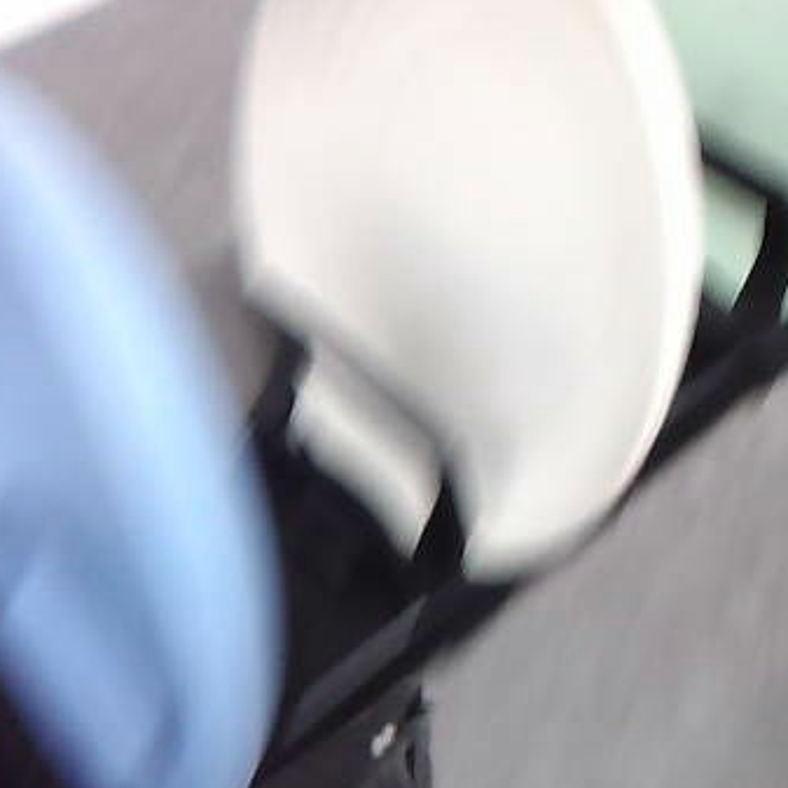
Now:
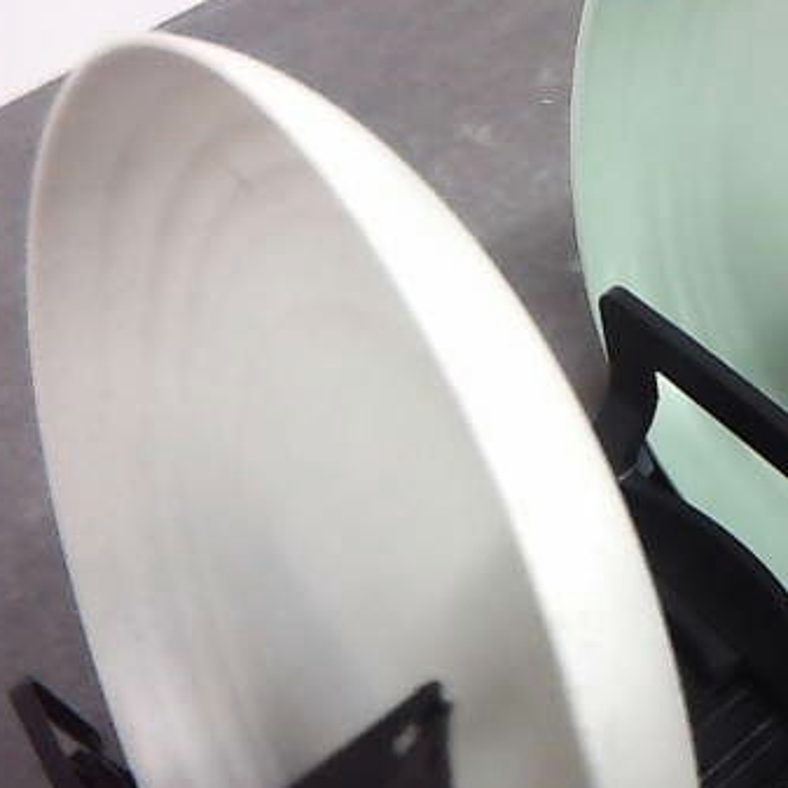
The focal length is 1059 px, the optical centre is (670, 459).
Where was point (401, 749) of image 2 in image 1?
on the gripper
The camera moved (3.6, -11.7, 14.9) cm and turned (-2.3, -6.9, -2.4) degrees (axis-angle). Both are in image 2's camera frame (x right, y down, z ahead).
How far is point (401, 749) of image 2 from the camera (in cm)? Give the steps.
Match in image 1: it moves with the camera, so can't triangulate
Depth ~ 10.6 cm
